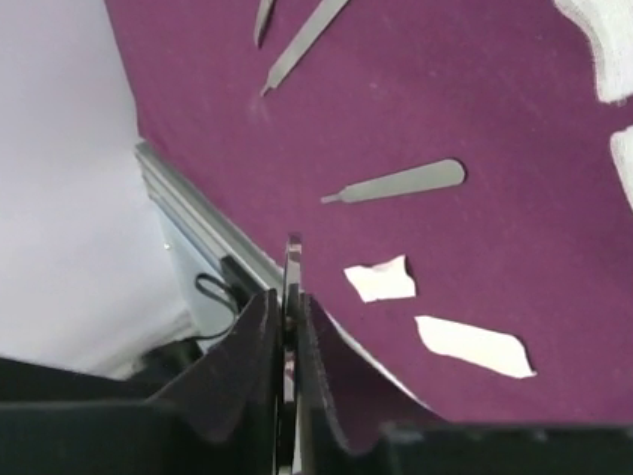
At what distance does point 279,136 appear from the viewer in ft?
1.164

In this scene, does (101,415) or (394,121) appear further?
(394,121)

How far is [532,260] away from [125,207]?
56.3cm

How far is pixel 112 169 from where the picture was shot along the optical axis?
658 mm

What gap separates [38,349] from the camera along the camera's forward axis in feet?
2.409

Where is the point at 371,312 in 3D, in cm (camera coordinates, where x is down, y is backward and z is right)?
(4.6, -36.3, 3.3)

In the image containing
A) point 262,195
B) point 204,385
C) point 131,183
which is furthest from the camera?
point 131,183

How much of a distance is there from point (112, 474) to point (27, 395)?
12.5 centimetres

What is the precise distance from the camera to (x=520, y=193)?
21.8cm

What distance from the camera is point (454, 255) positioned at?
26.8 centimetres

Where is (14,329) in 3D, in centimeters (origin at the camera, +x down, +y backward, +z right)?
(11.0, -69.4, -36.2)

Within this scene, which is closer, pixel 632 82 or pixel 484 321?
pixel 632 82

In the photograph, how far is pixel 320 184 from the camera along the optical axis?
34.2 centimetres

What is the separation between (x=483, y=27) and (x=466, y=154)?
2.02 inches

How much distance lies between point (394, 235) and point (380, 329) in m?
0.085

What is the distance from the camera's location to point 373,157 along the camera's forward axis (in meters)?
0.285

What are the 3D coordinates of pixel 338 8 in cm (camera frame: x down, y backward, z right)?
(-9.7, -25.1, 0.9)

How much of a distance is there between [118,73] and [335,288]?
0.360 meters

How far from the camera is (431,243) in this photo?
0.912 ft

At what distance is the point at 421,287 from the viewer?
0.303 metres

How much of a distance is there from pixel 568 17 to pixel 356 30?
0.329 ft

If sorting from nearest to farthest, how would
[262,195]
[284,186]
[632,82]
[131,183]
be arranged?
1. [632,82]
2. [284,186]
3. [262,195]
4. [131,183]

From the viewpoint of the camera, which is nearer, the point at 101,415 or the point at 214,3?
the point at 101,415
